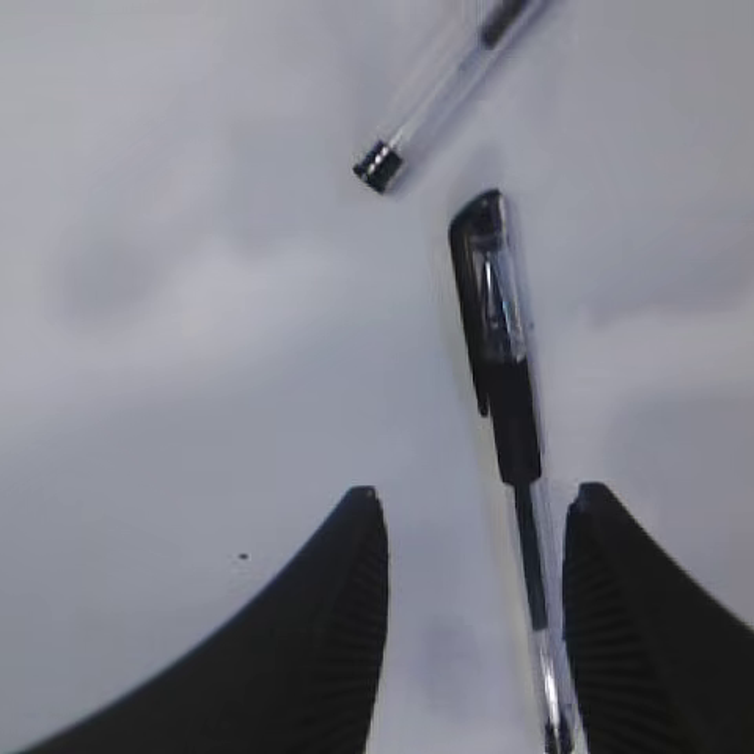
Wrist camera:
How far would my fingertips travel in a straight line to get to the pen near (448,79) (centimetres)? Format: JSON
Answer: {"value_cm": 9.3}
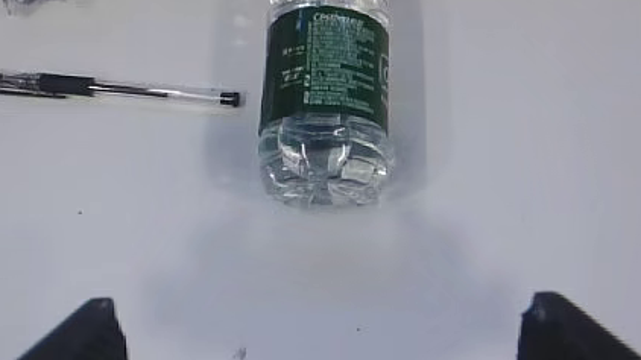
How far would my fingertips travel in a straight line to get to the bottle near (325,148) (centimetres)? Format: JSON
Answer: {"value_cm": 20.5}
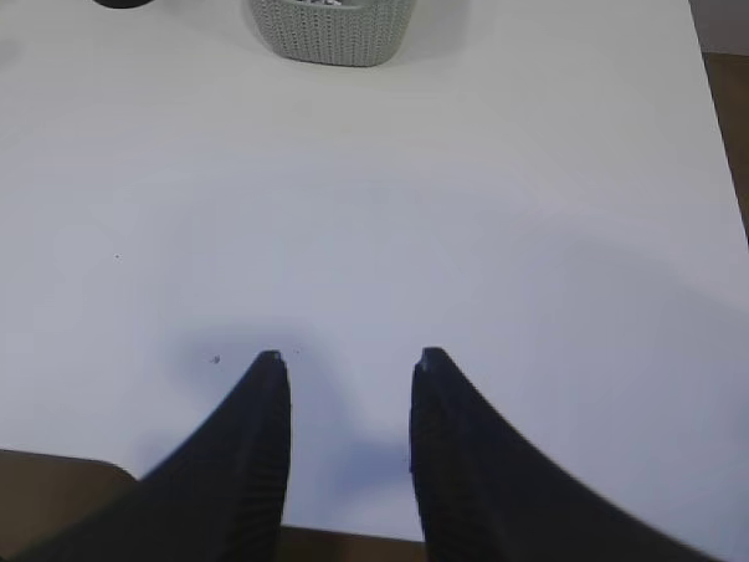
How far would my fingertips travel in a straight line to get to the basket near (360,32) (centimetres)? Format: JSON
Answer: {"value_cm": 43.2}
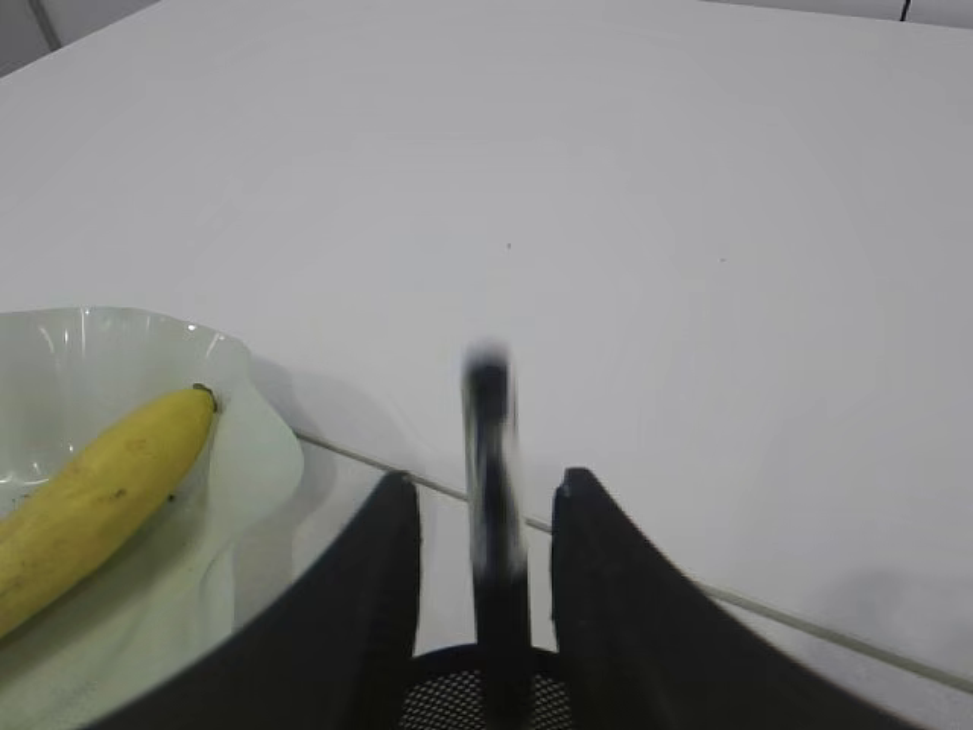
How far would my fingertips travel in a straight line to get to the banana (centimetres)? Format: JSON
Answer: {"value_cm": 20.0}
